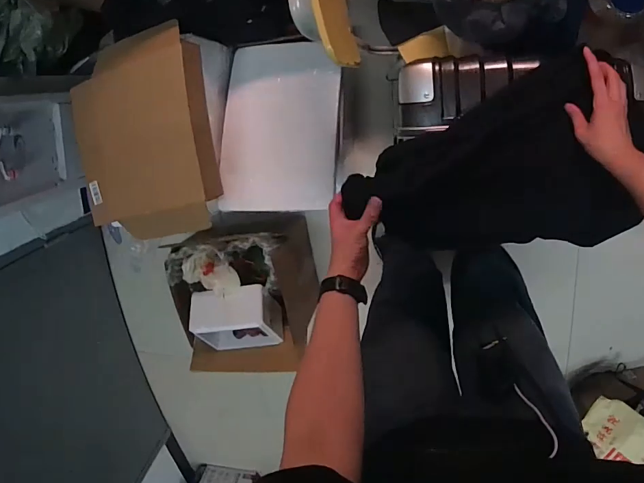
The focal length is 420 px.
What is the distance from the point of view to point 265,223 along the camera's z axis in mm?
1157

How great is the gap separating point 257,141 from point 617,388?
1441mm

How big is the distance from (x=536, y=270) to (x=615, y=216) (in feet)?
2.516

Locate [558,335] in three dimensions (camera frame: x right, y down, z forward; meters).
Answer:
(0.820, 0.361, 1.314)

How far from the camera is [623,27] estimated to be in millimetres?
816

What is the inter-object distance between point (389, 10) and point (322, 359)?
2.187ft

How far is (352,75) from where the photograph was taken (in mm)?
1211

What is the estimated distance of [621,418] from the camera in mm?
1039

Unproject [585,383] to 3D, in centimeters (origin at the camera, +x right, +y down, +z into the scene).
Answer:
(94.0, 57.0, 129.7)

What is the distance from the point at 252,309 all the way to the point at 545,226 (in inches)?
30.49

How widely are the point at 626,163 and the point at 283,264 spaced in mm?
888

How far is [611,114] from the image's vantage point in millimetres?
434

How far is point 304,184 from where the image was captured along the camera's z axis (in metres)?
0.969

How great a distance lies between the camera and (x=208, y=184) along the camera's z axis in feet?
2.745

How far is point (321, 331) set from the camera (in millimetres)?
509

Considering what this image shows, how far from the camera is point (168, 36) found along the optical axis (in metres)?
0.750

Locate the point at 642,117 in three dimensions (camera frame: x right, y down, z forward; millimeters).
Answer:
(469, -186, 474)
